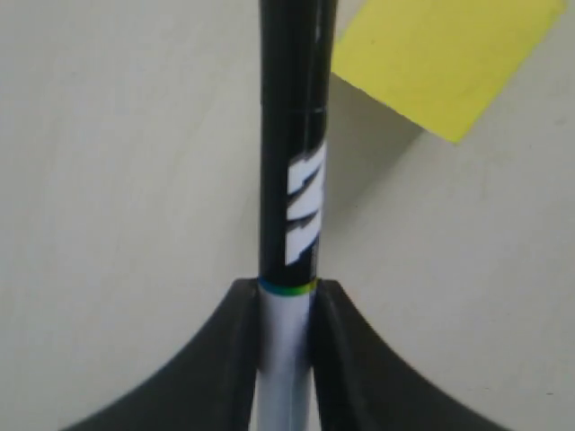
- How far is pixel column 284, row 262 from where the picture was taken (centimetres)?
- Roughly 9.8cm from the viewpoint.
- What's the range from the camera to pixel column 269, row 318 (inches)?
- Approximately 4.1in.
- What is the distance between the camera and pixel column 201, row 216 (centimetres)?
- Looks like 25.7cm.
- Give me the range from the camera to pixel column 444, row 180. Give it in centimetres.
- 22.8cm from the camera.
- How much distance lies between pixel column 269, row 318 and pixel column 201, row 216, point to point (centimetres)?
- I get 15.9cm.
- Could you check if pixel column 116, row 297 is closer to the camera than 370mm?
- Yes
